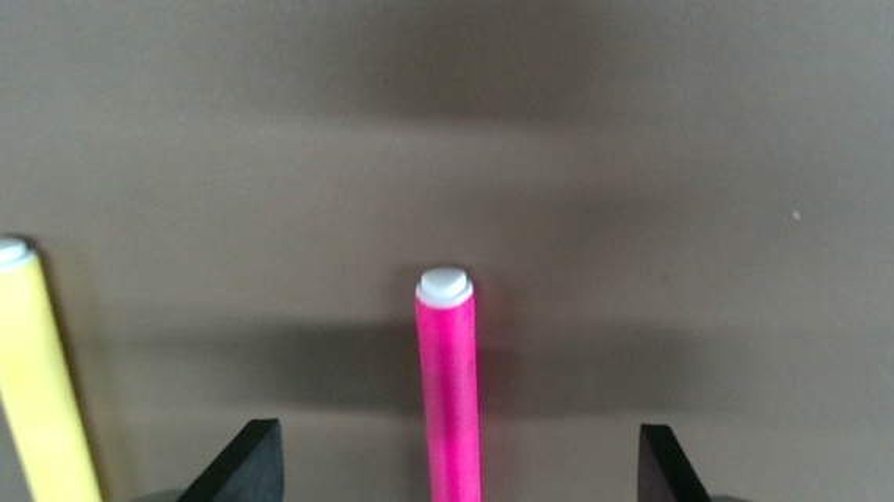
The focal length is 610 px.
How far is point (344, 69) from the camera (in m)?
0.152
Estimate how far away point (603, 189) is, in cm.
16.3
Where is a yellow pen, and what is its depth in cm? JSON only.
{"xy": [43, 402], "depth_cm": 17.4}
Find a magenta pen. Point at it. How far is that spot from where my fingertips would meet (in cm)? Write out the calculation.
Where the fingertips would meet: at (465, 436), depth ≈ 16.4 cm
Magenta pen: at (449, 418), depth ≈ 17.6 cm
Forward = object depth - fingertip depth = 17.6 - 16.4 = 1.2 cm
Right of the fingertips ≈ -0.6 cm
Down from the fingertips ≈ -0.1 cm
Total distance = √(forward² + right² + down²) = √(1.2² + (-0.6)² + (-0.1)²) = 1.3 cm
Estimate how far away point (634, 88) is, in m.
0.154
